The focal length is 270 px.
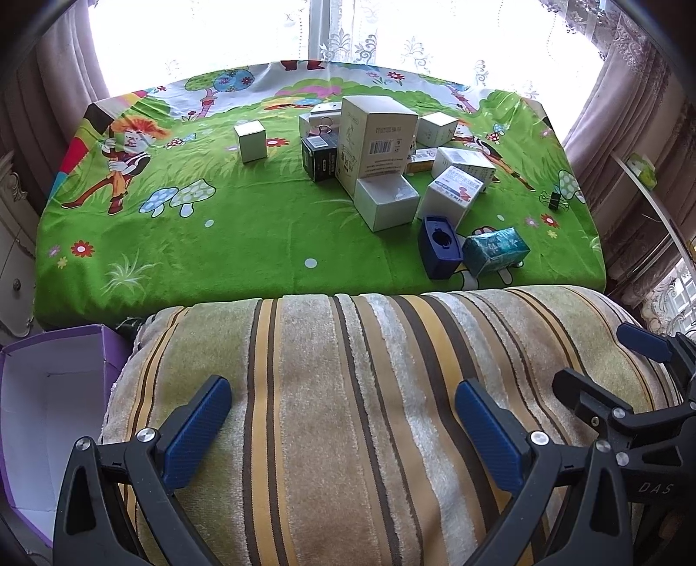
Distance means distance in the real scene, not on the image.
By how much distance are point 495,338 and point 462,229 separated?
0.508 feet

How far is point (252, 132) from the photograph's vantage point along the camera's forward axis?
0.840ft

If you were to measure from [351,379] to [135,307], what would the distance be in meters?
0.201

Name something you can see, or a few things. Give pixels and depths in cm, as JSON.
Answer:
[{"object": "green cartoon cloth", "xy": [218, 227], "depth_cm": 22.7}]

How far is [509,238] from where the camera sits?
0.209 meters

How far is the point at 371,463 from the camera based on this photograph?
0.274 feet

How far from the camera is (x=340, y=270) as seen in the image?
0.690 feet

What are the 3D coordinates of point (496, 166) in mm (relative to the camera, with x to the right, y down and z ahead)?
(247, -216, 339)

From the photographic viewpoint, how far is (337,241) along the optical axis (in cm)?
22.5

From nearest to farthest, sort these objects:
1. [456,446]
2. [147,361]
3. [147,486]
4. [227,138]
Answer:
[147,486], [456,446], [147,361], [227,138]

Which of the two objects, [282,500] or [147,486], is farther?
[282,500]

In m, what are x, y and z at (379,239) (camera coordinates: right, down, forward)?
(0.032, -0.054, 0.229)

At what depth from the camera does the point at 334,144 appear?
243 millimetres

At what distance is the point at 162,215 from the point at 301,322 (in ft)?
0.745

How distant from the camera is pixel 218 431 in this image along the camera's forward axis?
89 mm

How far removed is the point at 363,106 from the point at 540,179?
1.153ft

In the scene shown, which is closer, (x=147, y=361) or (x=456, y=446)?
(x=456, y=446)

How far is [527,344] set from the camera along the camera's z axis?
12.2 cm
